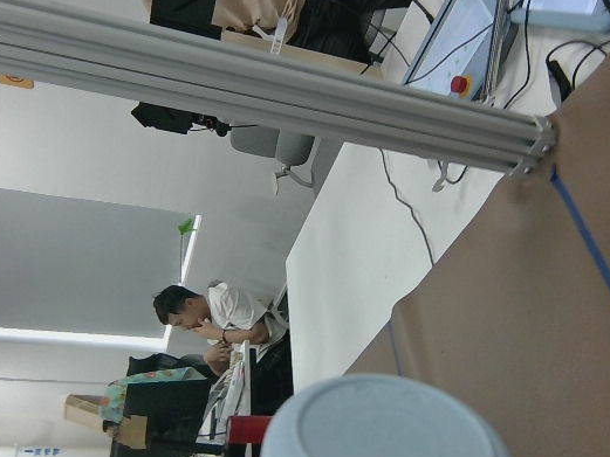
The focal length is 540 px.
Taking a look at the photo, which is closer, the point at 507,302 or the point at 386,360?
the point at 507,302

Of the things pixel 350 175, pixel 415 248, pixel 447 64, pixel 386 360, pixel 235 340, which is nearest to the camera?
pixel 386 360

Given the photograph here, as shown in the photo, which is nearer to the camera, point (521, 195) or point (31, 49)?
point (31, 49)

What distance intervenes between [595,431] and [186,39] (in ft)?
1.625

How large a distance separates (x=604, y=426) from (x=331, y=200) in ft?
3.660

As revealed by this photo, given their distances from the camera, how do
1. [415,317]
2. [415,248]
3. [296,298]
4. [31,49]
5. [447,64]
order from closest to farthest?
1. [31,49]
2. [415,317]
3. [447,64]
4. [415,248]
5. [296,298]

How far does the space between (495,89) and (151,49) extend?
59.8cm

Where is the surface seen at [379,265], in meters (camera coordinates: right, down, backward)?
(0.165, 0.082, -1.186)

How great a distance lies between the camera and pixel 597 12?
0.629m

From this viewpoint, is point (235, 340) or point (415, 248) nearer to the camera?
point (415, 248)

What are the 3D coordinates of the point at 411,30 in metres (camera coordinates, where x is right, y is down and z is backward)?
(0.238, -0.442, -1.185)

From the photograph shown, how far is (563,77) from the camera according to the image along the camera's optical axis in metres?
0.665

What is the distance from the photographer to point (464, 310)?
27.10 inches

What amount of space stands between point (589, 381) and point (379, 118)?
31.1 cm

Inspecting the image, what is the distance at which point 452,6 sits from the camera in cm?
96.7

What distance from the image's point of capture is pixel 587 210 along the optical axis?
515 mm

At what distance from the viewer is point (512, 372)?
59.1cm

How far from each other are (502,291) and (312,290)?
1.017 meters

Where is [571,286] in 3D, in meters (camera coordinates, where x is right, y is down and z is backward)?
(0.262, 0.057, -0.524)

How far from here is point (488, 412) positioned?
621 millimetres

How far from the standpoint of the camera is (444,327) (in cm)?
72.7

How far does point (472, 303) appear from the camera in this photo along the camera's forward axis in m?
0.674

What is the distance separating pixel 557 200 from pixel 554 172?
3.1cm
